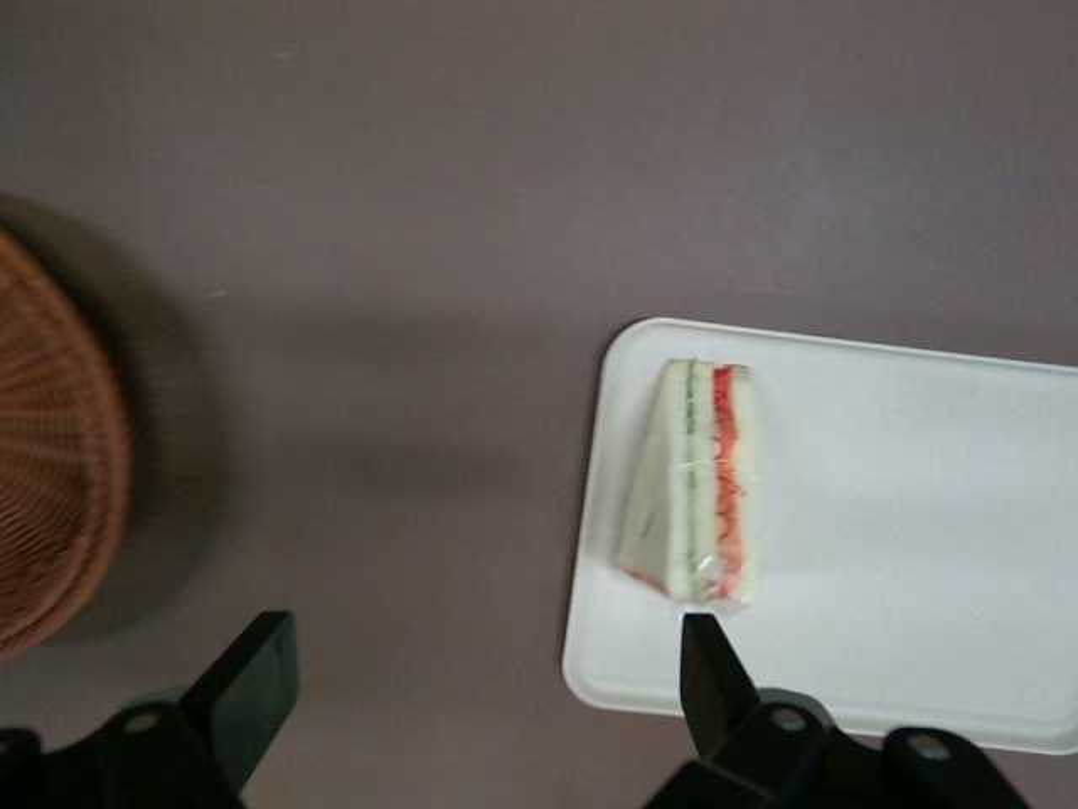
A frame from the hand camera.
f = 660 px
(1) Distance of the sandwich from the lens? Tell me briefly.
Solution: Seen from the camera, the sandwich lies at a depth of 14.0 inches.
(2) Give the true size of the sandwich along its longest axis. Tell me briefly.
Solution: The longest side of the sandwich is approximately 5.6 inches.
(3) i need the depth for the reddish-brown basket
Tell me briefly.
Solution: The reddish-brown basket appears at a camera distance of 16.0 inches.
